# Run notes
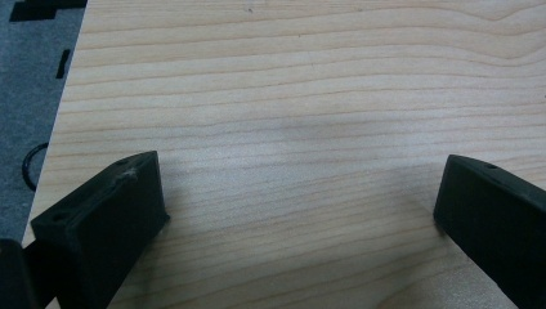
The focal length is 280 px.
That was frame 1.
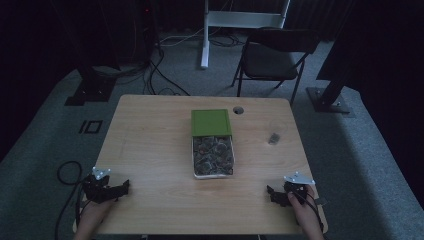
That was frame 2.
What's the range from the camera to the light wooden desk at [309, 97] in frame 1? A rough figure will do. Roughly 12 cm
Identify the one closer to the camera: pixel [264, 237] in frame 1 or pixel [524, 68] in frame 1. Pixel [264, 237] in frame 1
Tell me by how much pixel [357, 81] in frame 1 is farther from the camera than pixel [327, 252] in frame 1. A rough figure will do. Roughly 3 cm
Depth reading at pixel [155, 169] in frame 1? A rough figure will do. Roughly 8 cm
